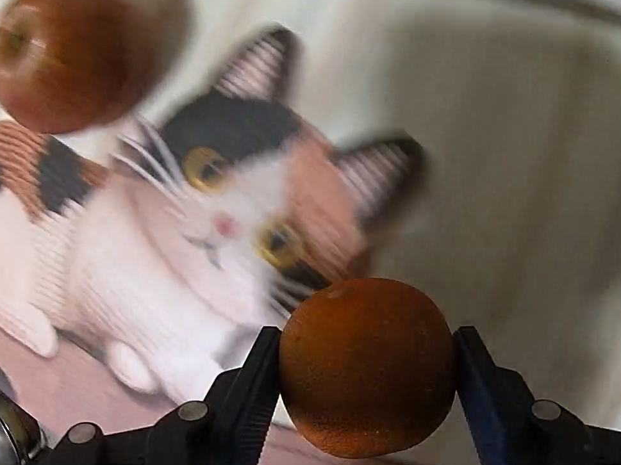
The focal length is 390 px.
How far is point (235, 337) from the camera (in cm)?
14.6
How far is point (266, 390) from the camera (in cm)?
9.0
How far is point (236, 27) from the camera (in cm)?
13.9
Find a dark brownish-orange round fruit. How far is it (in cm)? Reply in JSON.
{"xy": [368, 362], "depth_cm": 9.0}
